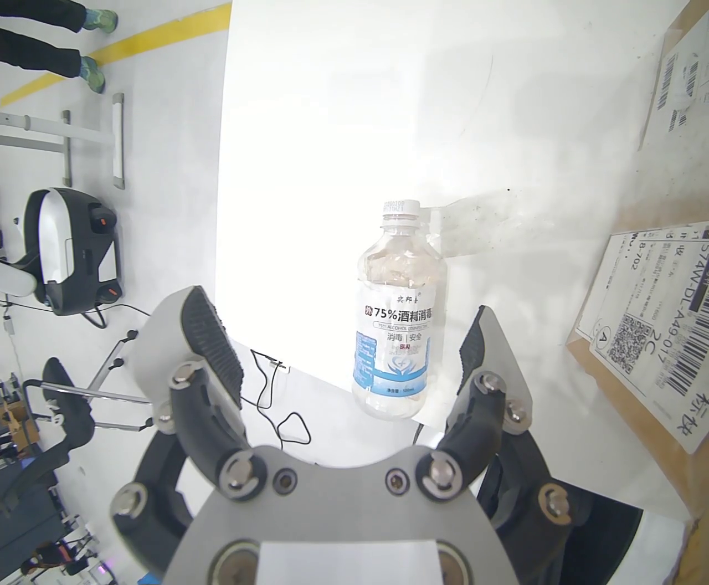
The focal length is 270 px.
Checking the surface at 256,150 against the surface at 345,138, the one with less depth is the surface at 345,138.
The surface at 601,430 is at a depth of 8.0 inches.
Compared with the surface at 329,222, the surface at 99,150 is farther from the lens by 45.3 inches.
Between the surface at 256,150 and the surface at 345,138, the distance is 4.3 inches.
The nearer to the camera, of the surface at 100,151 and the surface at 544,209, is the surface at 544,209.
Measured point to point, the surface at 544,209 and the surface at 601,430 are 7.4 inches apart.
